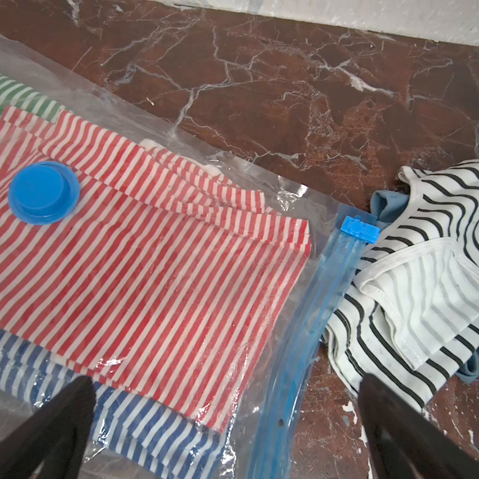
How far away along the pointing direction is the red-striped garment at <149, 286> from the gripper fingertips in centimetres? Answer: 12 cm
How far away along the pointing direction is the round blue valve cap at <43, 195> from the gripper fingertips in centimetres? Answer: 14 cm
Align with the red-striped garment at <149, 286>: left or right? Answer: left
For alignment with the round blue valve cap at <43, 195>, how should the TCP move across and up or down in its own frame in centimetres? Answer: 14 cm left / 2 cm up
